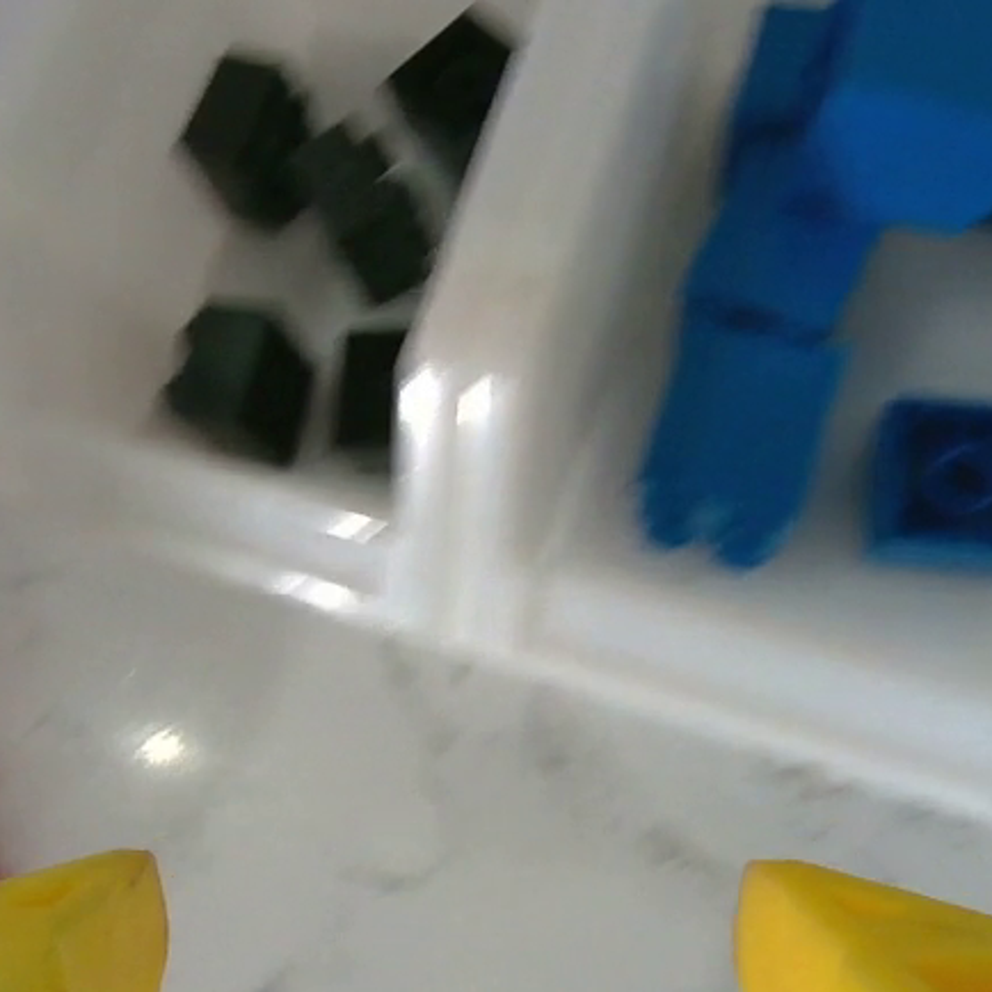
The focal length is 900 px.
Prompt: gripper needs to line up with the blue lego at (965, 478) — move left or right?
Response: right

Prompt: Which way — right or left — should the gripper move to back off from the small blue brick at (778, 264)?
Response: left

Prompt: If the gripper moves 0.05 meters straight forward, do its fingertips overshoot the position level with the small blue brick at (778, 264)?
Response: no

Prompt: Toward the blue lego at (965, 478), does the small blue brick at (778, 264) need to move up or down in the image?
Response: down

